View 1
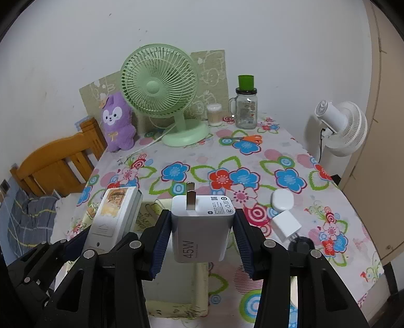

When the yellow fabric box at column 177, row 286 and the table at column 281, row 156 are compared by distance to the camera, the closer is the yellow fabric box.
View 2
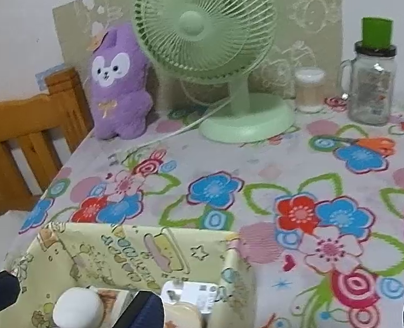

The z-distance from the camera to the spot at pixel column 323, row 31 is 58.2 centimetres.
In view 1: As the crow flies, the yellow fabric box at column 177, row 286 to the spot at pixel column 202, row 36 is 69.6 centimetres.
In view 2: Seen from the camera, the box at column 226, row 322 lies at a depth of 18.7 centimetres.
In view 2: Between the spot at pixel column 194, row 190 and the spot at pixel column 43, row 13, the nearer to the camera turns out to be the spot at pixel column 194, row 190.
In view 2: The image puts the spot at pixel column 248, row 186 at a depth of 44.1 centimetres.
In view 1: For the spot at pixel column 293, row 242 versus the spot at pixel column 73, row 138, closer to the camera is the spot at pixel column 293, row 242.
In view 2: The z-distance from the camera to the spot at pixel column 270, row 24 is 40.6 centimetres.
